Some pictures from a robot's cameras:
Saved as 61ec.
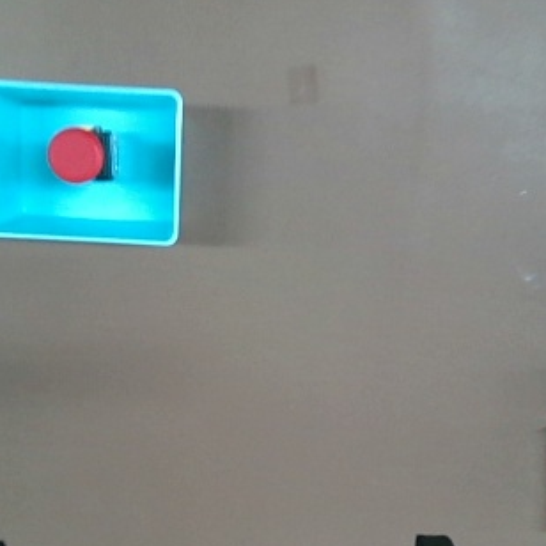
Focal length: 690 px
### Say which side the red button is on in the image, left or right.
left

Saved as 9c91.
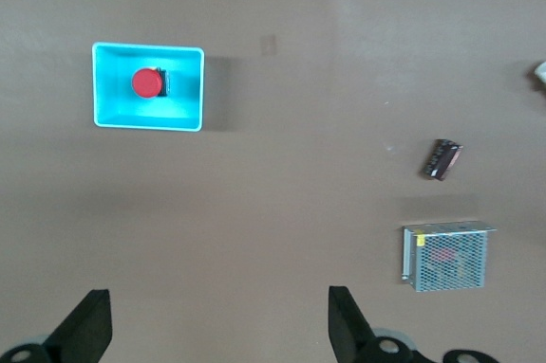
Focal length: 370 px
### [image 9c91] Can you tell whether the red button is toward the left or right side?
left

